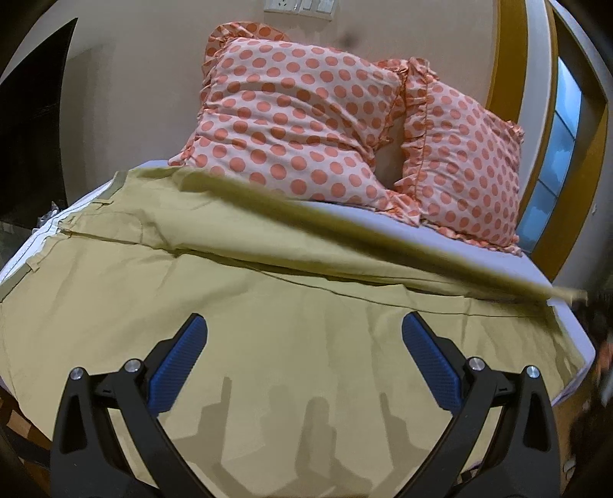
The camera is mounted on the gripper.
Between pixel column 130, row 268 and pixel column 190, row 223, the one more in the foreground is pixel column 130, row 268.
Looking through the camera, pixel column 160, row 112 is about 47.2 centimetres away.
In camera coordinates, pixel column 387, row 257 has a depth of 28.0 centimetres.
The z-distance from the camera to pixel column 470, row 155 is 40.7 centimetres.
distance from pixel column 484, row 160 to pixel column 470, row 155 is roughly 4.8 centimetres
